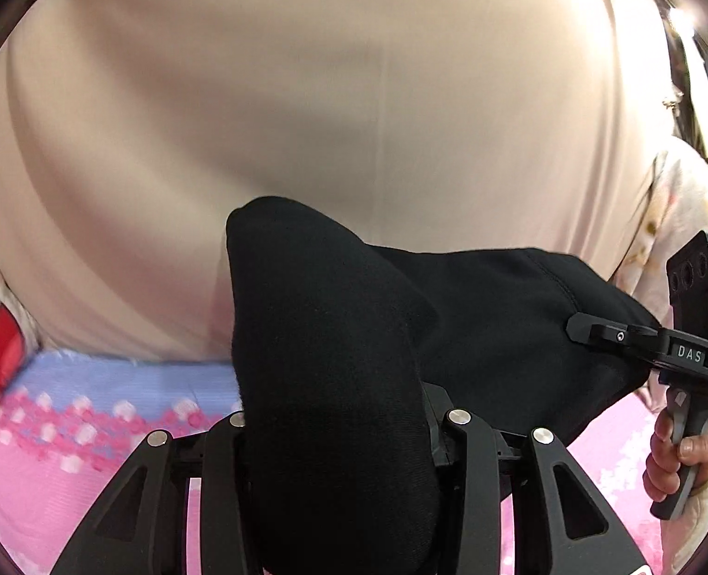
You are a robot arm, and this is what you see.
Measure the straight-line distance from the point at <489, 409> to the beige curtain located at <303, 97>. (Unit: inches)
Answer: Around 9.3 inches
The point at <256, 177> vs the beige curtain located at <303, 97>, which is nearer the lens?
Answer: The beige curtain located at <303, 97>
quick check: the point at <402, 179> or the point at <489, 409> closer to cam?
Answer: The point at <489, 409>
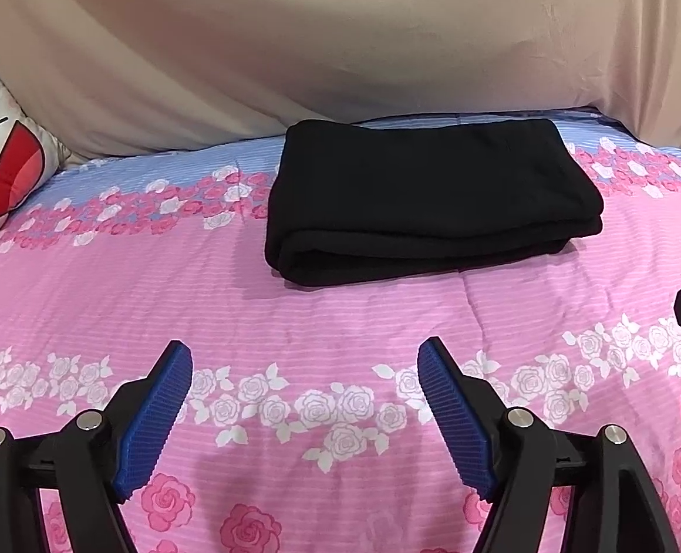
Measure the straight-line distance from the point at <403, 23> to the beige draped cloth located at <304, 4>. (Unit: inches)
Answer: Around 4.4 inches
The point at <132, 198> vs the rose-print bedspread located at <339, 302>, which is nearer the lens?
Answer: The rose-print bedspread located at <339, 302>
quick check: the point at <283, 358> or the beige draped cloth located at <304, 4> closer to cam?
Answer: The point at <283, 358>
